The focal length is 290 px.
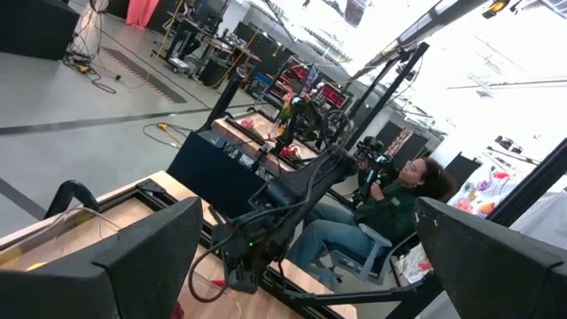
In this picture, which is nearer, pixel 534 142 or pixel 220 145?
pixel 220 145

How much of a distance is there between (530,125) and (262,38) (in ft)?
13.796

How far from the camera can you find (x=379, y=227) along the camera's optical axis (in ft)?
6.226

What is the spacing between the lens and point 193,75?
5.584m

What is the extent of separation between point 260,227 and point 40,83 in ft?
10.090

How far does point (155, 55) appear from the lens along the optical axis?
541.3cm

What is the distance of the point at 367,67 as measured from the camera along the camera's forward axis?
4655 millimetres

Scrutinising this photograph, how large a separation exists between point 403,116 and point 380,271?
11.748ft

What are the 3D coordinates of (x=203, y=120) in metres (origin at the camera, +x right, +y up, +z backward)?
(-1.205, 0.598, -4.208)

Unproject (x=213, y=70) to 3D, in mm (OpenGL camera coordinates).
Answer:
(-1370, 1749, -5485)

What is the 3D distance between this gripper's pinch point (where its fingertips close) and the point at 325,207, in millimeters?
1899

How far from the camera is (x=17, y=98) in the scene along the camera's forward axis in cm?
218.6

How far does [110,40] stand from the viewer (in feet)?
15.607

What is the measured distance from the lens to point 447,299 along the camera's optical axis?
8.521 ft

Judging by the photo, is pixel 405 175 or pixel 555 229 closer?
pixel 405 175

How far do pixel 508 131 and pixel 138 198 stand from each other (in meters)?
4.645

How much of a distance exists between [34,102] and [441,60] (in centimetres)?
516.4

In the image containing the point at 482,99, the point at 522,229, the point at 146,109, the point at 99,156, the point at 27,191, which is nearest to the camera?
the point at 27,191

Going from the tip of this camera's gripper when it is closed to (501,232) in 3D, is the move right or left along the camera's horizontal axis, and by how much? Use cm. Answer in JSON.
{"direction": "right", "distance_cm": 4.7}

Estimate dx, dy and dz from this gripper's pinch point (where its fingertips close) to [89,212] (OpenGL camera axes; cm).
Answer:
(-42.3, -8.7, -48.8)

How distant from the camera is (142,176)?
2.311m

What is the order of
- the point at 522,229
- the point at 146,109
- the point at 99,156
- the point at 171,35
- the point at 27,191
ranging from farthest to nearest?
1. the point at 171,35
2. the point at 146,109
3. the point at 522,229
4. the point at 99,156
5. the point at 27,191

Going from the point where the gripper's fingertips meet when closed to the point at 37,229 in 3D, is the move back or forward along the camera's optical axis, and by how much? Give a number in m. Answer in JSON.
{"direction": "forward", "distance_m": 0.394}

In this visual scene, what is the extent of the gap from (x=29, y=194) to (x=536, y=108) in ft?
16.877

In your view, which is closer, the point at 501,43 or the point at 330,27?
the point at 501,43

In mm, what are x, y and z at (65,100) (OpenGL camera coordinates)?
(-1987, 551, -2558)

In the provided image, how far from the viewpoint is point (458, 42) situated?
4.114 meters
